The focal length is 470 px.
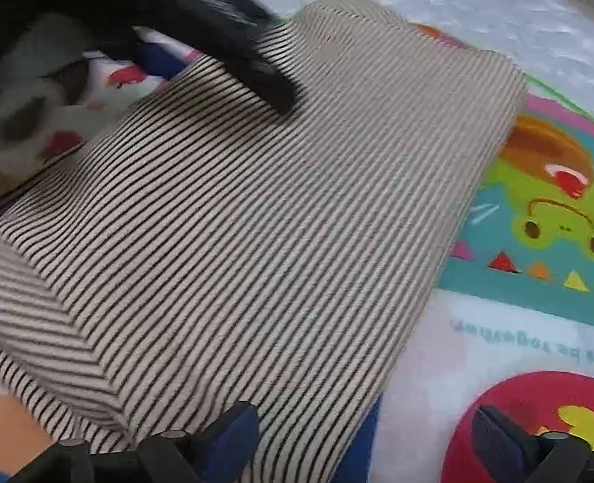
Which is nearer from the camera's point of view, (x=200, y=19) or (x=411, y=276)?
(x=200, y=19)

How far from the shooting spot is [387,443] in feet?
0.54

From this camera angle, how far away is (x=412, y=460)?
15.8cm

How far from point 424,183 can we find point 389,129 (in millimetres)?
35

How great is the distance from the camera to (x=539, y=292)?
0.696 ft

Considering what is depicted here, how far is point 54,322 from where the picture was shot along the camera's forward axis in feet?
0.48

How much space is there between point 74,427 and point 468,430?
15.3 cm

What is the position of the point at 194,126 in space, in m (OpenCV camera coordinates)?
(-0.045, -0.050, 0.196)

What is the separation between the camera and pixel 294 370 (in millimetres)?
151

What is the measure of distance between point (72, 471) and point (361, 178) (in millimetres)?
164

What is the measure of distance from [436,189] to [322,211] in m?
0.06

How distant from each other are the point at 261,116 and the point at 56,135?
0.15 m

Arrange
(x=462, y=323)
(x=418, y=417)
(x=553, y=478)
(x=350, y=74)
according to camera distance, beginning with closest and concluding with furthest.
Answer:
(x=553, y=478)
(x=418, y=417)
(x=462, y=323)
(x=350, y=74)

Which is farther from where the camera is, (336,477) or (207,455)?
(336,477)

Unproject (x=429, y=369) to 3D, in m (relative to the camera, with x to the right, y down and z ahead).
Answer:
(0.055, 0.053, 0.184)

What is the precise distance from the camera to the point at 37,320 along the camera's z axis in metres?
0.15

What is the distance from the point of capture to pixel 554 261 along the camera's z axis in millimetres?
228

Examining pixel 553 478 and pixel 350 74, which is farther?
pixel 350 74

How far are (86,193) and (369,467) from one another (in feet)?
0.50

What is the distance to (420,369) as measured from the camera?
0.604 ft

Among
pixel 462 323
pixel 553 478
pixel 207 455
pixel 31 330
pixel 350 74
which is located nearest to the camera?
pixel 553 478

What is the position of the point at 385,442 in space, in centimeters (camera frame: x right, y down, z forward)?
(3.3, 7.6, 16.3)

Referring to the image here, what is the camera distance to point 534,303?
20.7 cm
